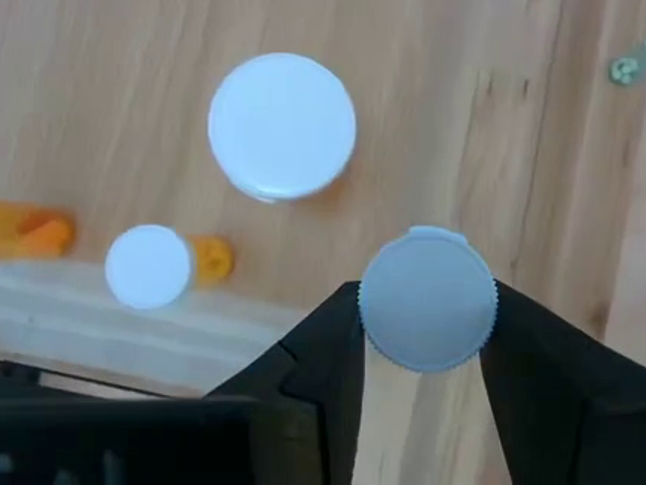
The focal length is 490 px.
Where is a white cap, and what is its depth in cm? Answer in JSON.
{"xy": [283, 108], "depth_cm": 15.1}
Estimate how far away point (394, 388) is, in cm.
36.0
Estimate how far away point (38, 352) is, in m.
0.210
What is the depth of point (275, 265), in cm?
21.6
